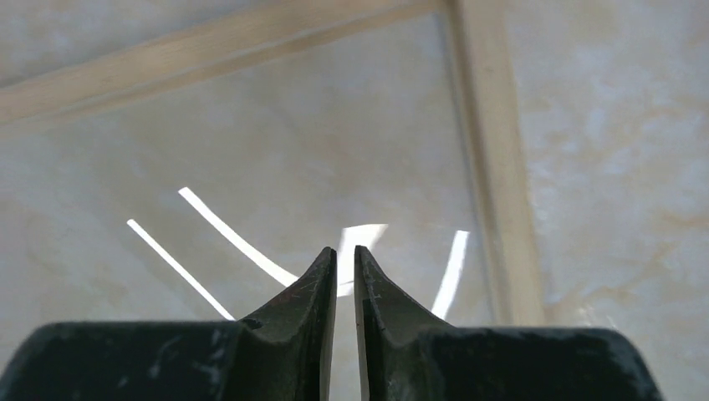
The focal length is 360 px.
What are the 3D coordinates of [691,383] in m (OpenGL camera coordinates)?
(0.186, -0.100, -0.199)

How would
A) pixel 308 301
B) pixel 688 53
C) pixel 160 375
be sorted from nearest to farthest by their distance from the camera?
pixel 160 375
pixel 308 301
pixel 688 53

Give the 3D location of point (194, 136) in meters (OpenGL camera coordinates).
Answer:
(-0.080, 0.033, -0.180)

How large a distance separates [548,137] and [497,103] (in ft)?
0.094

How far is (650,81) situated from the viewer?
0.506 feet

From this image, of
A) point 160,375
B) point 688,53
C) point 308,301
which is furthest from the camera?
point 688,53

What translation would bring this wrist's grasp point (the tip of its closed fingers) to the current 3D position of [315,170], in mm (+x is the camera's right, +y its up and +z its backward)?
(-16, 37, -31)

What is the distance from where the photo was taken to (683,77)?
0.501ft

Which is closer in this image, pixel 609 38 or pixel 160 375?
pixel 160 375

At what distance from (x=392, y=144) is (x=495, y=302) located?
0.102 m

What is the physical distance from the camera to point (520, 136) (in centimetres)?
16.6

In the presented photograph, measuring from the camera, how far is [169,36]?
0.166 metres

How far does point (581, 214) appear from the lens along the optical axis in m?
0.175

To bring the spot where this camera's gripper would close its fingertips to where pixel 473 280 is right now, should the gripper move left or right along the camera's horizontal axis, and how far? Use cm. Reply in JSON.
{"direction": "right", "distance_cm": 6.7}

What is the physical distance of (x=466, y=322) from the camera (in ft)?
0.654

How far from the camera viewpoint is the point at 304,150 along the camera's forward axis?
0.582ft

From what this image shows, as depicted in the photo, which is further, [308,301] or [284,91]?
[284,91]

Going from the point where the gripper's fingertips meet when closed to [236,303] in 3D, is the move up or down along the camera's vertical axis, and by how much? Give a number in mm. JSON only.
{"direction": "down", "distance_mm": 38}

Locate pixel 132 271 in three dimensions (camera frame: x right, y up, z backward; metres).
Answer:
(-0.129, -0.040, -0.208)

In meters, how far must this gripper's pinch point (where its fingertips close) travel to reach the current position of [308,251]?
0.050

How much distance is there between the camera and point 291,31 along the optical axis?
161 millimetres

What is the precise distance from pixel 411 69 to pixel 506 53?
41 millimetres

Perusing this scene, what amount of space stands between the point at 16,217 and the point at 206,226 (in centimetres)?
11.3

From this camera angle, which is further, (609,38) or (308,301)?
(609,38)

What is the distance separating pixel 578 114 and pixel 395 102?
0.270 ft

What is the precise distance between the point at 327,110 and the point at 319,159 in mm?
24

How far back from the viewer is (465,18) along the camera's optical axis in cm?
15.3
